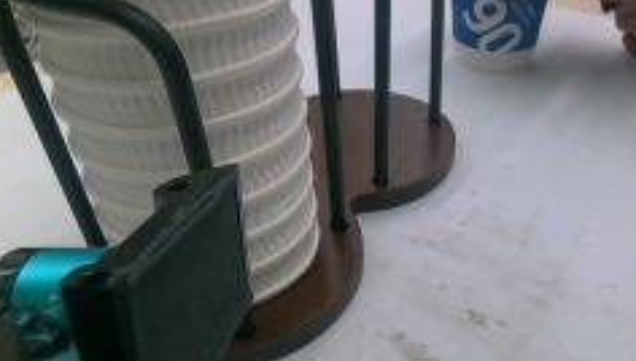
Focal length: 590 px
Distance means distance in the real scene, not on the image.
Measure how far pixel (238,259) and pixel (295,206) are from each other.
Approximately 10.7 cm.
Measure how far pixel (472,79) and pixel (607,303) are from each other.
Approximately 21.5 cm.
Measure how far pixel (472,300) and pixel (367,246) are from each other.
Approximately 5.4 cm.
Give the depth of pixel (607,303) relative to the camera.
Approximately 21.7 cm.
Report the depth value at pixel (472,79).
Approximately 39.6 cm.
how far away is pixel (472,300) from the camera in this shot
Approximately 22.4 cm.
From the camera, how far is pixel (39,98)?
Approximately 19.3 cm.
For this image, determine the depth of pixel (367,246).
Approximately 25.7 cm.
